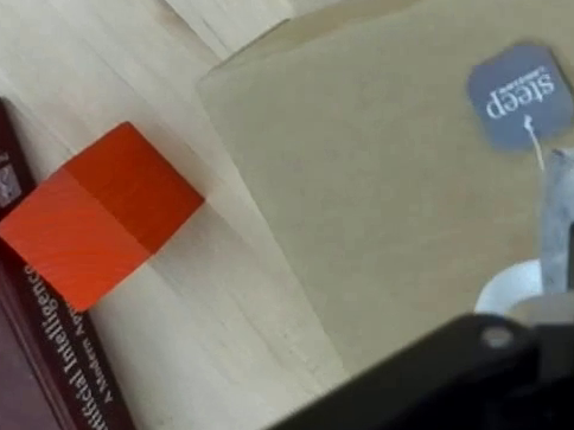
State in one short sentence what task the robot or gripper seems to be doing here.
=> The gripper seems to be handling or reaching for items on a tabletop.
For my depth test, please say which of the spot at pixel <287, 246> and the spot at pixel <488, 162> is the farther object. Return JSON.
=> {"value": "spot at pixel <287, 246>"}
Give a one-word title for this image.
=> Tabletop
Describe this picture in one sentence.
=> A close view from above shows a red block beside a dark red book, a brown cardboard surface with a blue-grey tea tag on it, and part of a dark gripper, all over a pale wooden table.
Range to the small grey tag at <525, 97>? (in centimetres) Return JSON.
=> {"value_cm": 24.8}
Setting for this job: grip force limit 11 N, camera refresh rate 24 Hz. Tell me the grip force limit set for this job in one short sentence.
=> The grip force limit is 11 N.
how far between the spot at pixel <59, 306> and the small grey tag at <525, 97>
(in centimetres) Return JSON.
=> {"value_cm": 27.6}
